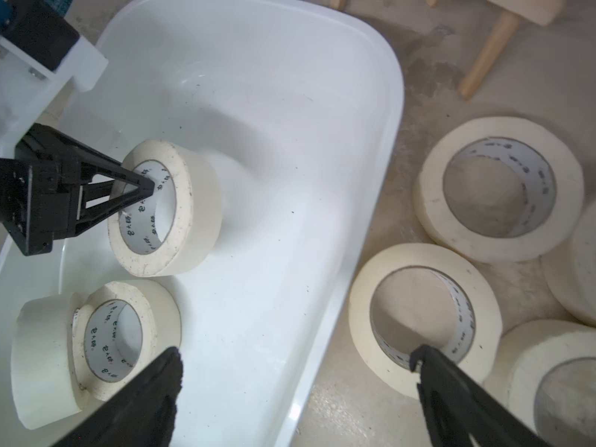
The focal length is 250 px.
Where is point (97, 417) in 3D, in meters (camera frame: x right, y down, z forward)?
(-0.051, 0.046, 0.064)

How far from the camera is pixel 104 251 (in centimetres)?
33.2

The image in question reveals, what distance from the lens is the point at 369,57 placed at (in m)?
0.203

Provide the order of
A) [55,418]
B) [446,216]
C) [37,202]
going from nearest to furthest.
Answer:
[37,202], [446,216], [55,418]

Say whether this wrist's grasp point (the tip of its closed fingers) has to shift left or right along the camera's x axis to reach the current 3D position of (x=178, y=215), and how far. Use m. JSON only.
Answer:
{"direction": "left", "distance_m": 0.105}

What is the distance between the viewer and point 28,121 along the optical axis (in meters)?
0.168

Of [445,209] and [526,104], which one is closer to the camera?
[445,209]

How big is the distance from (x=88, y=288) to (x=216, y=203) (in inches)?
9.09

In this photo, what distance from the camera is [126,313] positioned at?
32.0cm

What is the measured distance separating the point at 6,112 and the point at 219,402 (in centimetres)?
29.2

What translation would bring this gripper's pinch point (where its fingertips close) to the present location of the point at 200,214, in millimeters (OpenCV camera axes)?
(-88, -57, 128)

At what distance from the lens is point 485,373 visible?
0.196 meters

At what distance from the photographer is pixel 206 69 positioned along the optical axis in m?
0.340

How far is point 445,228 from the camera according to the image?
0.214 meters

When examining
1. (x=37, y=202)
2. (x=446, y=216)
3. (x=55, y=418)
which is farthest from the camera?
(x=55, y=418)

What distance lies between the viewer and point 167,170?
225 mm

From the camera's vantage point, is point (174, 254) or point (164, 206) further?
point (164, 206)

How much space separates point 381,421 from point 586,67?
0.367 metres

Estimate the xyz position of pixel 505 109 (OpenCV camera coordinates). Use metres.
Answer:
(0.206, -0.106, 0.245)

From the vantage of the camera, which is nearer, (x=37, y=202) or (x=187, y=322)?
(x=37, y=202)

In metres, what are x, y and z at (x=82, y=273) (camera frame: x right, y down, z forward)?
(-0.269, 0.058, 0.316)

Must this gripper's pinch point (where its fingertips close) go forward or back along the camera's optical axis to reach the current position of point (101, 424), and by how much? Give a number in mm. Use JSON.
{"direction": "back", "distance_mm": 33}

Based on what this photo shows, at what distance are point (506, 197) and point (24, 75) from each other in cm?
38.7

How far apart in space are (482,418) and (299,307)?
0.699ft

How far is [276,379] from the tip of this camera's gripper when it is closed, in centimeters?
19.8

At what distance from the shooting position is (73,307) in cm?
26.8

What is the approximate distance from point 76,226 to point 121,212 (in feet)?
0.125
